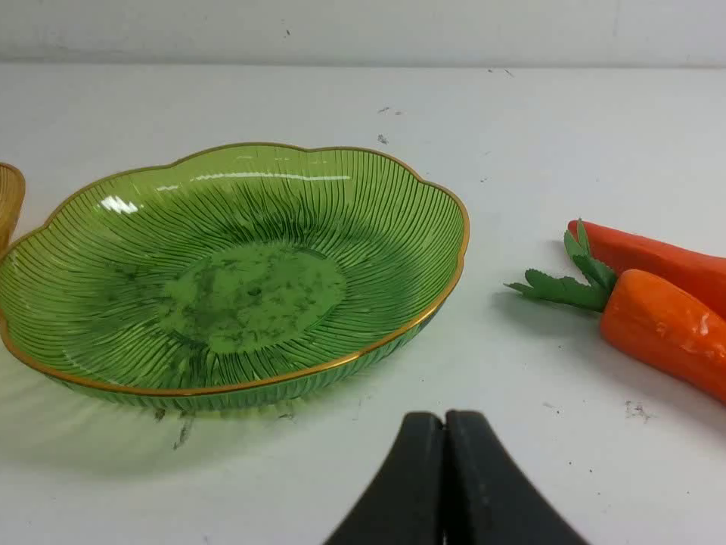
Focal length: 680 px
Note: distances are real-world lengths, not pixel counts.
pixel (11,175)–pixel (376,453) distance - 323 mm
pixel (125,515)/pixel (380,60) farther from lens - pixel (380,60)
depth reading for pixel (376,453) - 304 mm
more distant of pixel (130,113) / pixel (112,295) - pixel (130,113)
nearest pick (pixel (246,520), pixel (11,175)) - pixel (246,520)
